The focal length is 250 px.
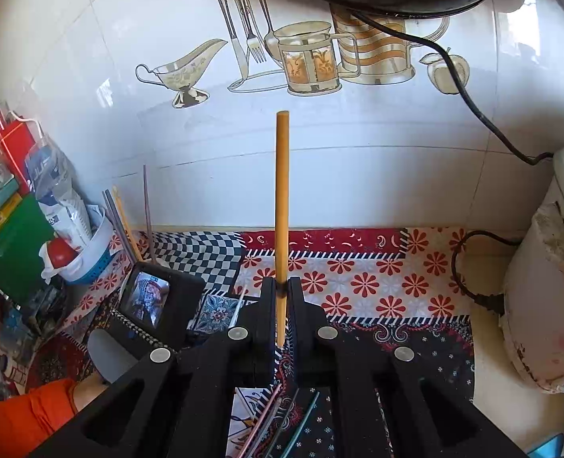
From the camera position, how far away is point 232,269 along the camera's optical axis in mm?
394

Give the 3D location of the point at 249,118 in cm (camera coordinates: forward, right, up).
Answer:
(25.5, -3.7, 12.4)

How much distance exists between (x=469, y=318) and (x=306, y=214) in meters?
0.276

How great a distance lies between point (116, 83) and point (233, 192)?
24.3 cm

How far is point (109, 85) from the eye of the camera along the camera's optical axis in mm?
239

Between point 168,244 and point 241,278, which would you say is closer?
point 241,278

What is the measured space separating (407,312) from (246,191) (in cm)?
27.3

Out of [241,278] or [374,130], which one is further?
[241,278]

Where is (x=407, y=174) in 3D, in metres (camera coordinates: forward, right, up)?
(0.257, 0.147, 0.063)

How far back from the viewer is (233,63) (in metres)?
0.208

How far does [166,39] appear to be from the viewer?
189 millimetres

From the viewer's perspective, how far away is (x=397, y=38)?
0.152 meters

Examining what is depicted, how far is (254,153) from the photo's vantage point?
11.39 inches

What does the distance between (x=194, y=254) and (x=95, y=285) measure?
0.842 ft

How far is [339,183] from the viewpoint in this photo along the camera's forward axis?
0.292 m

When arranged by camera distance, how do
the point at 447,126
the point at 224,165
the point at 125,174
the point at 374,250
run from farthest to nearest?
the point at 125,174 → the point at 374,250 → the point at 224,165 → the point at 447,126

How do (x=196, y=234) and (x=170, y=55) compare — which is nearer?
(x=170, y=55)

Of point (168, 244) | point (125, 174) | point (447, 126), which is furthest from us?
point (168, 244)

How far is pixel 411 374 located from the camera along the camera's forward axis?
55 mm

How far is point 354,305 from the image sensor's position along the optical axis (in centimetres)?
30.5

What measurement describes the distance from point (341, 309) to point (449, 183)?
0.699ft

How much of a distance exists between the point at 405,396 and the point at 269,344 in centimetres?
4.7

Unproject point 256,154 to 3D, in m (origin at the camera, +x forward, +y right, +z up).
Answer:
(0.290, -0.031, 0.091)
